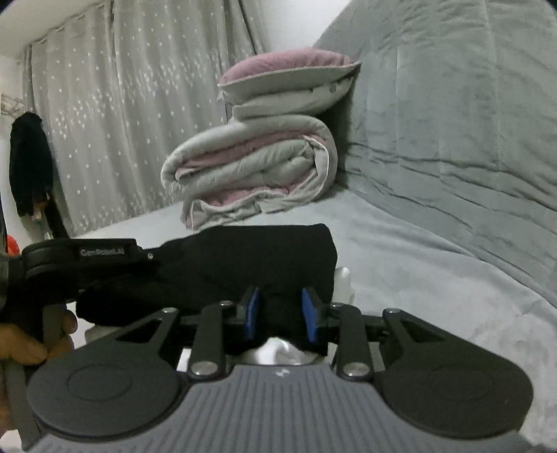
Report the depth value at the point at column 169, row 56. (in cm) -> 159.5
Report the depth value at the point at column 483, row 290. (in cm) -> 21.7
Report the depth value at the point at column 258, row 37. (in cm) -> 169.3
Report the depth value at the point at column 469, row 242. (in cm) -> 29.0
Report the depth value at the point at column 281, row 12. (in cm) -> 134.2
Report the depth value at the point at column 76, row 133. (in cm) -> 156.9
